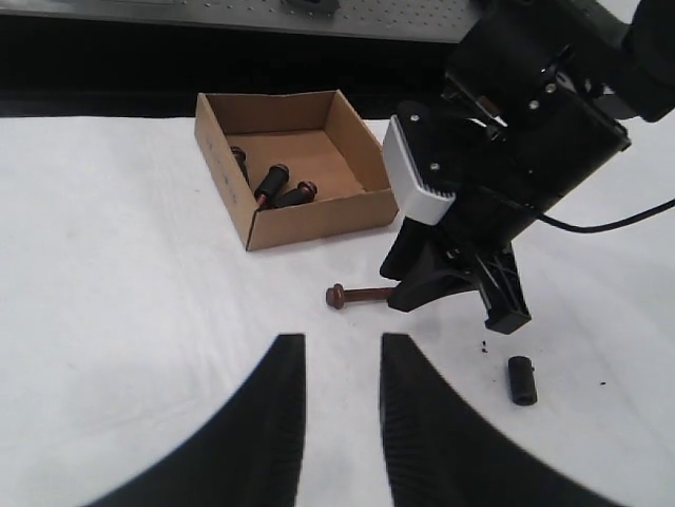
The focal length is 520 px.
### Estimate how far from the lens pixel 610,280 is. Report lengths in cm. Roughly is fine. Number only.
53

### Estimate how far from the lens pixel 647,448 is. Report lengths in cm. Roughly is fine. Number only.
40

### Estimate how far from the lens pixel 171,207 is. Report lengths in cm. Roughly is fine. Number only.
43

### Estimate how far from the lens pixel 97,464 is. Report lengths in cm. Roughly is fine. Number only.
29

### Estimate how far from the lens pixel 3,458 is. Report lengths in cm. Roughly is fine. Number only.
28

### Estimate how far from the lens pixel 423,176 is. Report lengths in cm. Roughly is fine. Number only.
26

